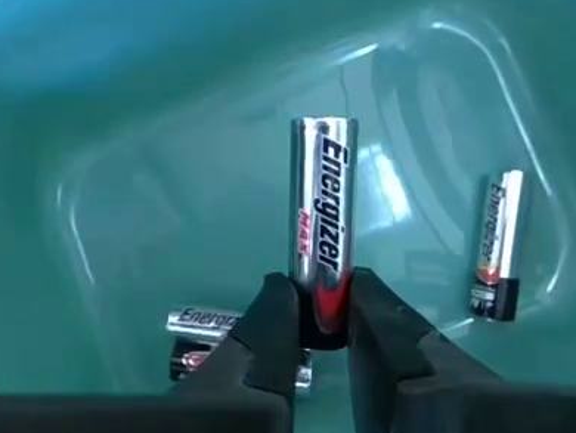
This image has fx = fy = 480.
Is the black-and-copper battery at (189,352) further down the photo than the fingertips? Yes.
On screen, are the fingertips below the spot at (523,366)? No.
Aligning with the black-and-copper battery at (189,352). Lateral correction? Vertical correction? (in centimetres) 3.6 centimetres to the left, then 5.2 centimetres down.
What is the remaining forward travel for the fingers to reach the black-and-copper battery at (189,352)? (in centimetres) Approx. 5.1 centimetres.
